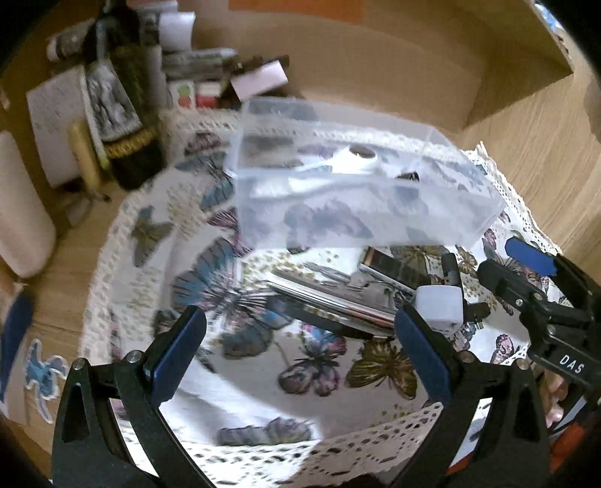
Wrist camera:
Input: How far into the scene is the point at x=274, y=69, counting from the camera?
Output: Roughly 245 mm from the viewpoint.
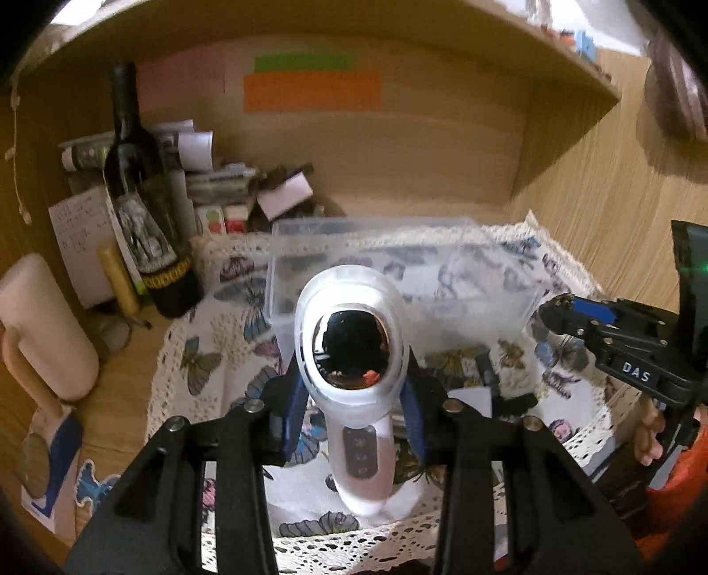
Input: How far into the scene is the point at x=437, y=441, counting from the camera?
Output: Roughly 66 mm from the viewpoint.
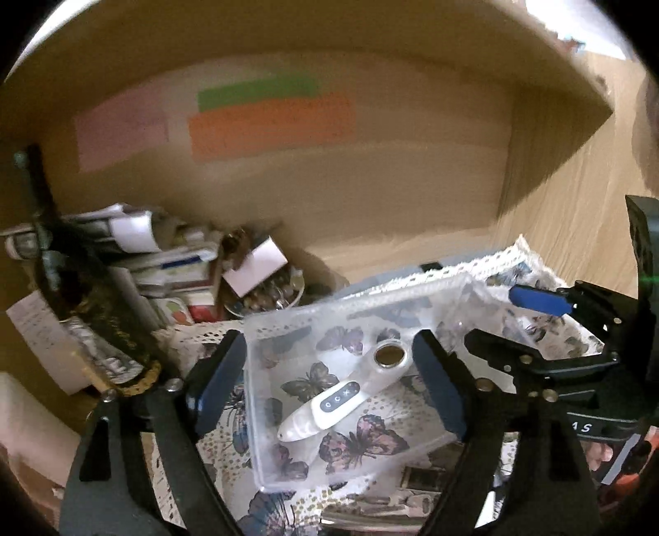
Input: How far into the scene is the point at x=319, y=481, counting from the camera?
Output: Roughly 159 mm from the viewpoint.
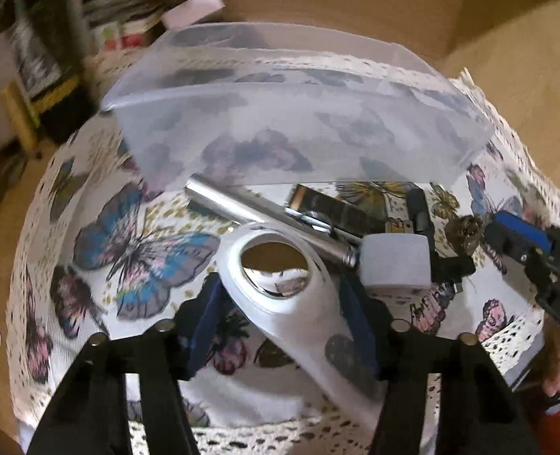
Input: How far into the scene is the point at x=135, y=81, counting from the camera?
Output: Roughly 108 mm from the viewpoint.
